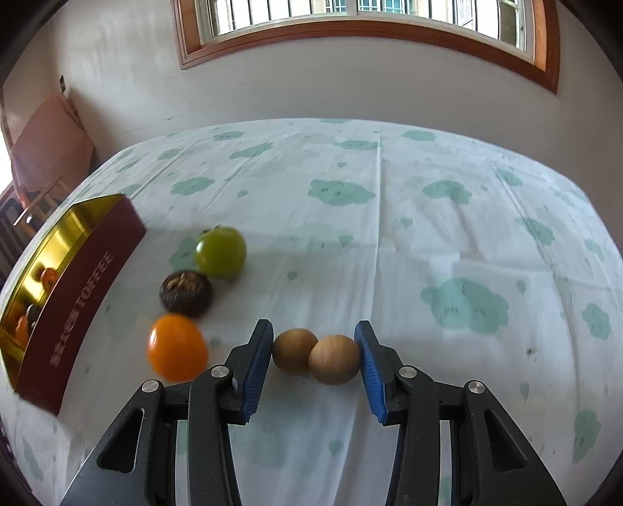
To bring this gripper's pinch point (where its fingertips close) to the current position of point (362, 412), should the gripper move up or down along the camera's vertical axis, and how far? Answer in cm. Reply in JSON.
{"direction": "down", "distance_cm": 3.6}

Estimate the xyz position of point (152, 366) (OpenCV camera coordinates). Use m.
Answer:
(-0.086, 0.055, 0.100)

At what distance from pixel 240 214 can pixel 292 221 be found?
2.02 inches

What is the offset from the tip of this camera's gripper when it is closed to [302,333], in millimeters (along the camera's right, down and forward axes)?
(-6, -4, -20)

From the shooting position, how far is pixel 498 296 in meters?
0.13

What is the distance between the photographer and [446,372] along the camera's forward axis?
10.7 centimetres

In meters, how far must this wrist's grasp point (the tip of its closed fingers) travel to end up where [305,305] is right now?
0.02

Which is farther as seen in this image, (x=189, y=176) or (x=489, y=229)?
(x=189, y=176)

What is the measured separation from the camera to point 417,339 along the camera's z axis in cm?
12.2

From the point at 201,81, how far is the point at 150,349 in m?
1.13

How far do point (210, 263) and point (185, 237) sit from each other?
7.6cm

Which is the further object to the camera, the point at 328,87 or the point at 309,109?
the point at 309,109

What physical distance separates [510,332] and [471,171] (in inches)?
9.05

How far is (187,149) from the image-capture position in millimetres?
362

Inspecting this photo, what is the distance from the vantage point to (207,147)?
0.35 m

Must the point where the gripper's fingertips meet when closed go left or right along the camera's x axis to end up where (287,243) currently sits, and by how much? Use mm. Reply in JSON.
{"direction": "left", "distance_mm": 20}

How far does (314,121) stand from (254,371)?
0.43 metres

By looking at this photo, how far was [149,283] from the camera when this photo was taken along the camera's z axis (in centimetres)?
16.3

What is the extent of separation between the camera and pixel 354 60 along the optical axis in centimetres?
56.0

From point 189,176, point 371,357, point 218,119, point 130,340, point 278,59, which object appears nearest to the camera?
point 371,357

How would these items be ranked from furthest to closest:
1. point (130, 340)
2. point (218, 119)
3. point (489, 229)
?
point (218, 119), point (489, 229), point (130, 340)

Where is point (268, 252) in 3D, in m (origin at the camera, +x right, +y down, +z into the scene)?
(-0.032, -0.009, 0.175)

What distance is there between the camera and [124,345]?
12.6 cm

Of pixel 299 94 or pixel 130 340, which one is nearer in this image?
pixel 130 340

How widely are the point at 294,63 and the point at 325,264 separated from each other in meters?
0.84

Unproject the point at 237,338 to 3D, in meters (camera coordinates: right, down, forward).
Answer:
(-0.044, 0.044, 0.131)

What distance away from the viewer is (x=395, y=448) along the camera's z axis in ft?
0.28
